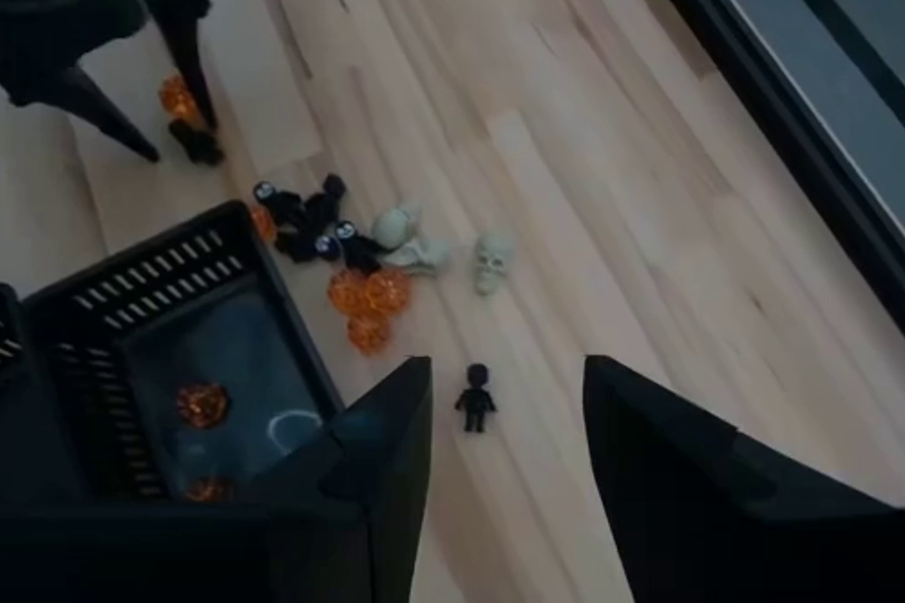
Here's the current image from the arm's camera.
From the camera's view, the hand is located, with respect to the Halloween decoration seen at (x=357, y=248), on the right.
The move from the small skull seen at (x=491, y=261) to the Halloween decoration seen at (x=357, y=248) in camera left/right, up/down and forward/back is 2.9 in to the left, 0.3 in up and 0.2 in forward.
